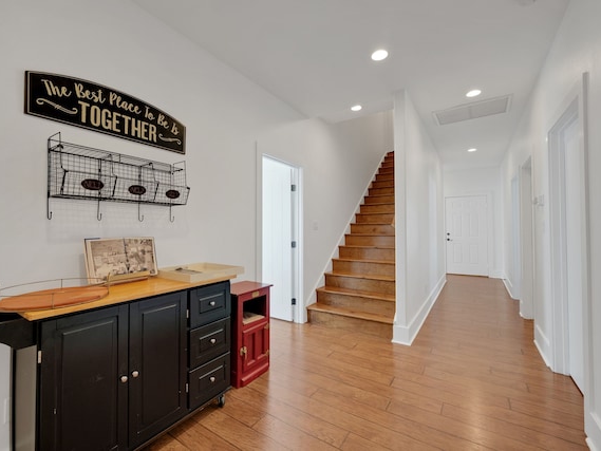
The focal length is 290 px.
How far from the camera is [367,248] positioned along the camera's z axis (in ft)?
14.5

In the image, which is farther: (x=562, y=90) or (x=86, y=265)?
(x=562, y=90)

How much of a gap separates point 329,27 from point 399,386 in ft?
9.24

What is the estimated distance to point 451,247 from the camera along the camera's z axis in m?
7.87

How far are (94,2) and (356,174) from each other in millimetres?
4300

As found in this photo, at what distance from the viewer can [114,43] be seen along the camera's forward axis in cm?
181

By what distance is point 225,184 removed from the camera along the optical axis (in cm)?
259

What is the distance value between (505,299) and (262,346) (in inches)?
183

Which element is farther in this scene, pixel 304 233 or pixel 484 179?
pixel 484 179

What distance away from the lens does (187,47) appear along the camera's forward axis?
7.53ft

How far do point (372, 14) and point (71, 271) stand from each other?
8.38 feet

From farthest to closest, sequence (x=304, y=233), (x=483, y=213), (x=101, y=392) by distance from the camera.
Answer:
(x=483, y=213)
(x=304, y=233)
(x=101, y=392)

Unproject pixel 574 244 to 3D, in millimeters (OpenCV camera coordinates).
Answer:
(2105, 147, 2291)

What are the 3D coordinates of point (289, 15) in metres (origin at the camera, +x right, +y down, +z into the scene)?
(-0.08, -1.50, 2.06)

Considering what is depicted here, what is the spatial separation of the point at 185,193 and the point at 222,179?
1.39 ft

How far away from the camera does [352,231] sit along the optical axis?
501 centimetres

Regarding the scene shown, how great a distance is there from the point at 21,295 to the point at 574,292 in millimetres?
3625

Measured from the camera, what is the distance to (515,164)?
4.46m

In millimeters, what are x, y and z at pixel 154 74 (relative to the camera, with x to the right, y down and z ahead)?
(-1053, -1087, 2050)

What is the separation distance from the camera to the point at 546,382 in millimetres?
2357

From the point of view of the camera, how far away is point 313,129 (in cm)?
404

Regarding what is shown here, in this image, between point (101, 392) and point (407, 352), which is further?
point (407, 352)

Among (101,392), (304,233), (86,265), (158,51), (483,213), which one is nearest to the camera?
(101,392)
